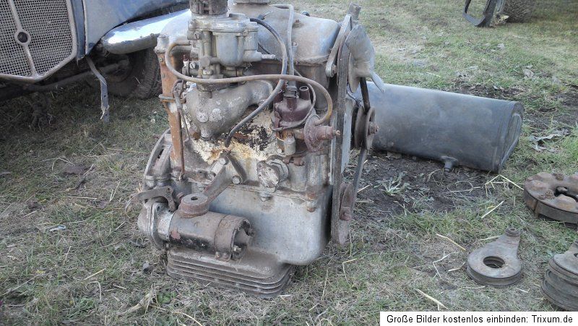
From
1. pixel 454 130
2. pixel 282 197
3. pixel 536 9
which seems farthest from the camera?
pixel 536 9

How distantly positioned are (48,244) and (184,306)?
3.22 feet

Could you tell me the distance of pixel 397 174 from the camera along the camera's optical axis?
3531 millimetres

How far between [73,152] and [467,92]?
142 inches

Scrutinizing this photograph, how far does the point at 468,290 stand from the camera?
2398mm

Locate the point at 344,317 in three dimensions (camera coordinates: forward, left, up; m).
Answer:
(2.24, -0.25, -0.71)

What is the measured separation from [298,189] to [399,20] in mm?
5883

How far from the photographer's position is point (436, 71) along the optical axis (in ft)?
17.3

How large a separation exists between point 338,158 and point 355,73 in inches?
16.1

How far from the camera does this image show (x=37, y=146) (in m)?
3.80

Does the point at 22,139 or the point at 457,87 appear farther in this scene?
the point at 457,87

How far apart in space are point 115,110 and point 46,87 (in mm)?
900

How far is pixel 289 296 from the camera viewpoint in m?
2.35

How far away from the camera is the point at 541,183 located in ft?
9.98

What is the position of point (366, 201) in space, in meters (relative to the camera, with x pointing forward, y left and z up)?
(3.16, -0.51, -0.25)

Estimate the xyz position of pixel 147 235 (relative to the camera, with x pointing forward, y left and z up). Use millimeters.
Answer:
(2342, 684, -348)

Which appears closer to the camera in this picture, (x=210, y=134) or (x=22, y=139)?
(x=210, y=134)

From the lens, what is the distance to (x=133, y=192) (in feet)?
10.6

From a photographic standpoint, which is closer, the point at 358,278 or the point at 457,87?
the point at 358,278

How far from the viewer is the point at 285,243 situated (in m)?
2.37

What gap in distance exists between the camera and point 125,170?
3471 millimetres

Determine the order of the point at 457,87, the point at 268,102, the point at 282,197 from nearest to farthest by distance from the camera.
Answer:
the point at 268,102 < the point at 282,197 < the point at 457,87

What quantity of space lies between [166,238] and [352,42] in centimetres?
125
